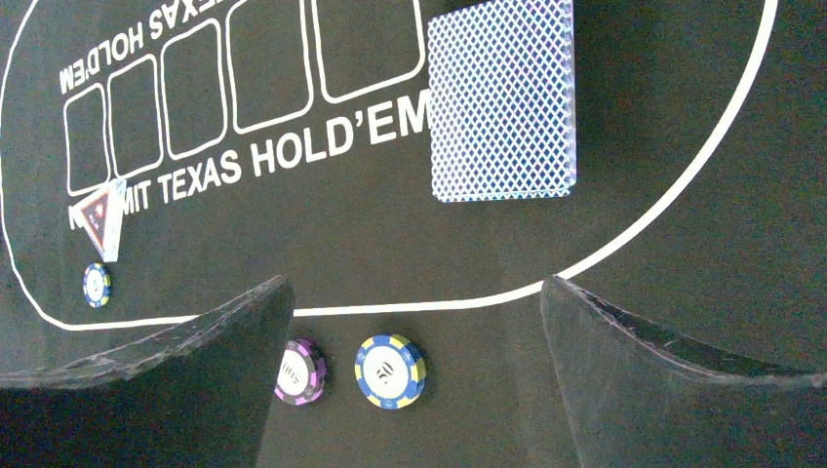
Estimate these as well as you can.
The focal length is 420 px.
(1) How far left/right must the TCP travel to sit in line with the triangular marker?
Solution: left: 0.275 m
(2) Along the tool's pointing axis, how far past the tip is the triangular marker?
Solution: roughly 0.164 m
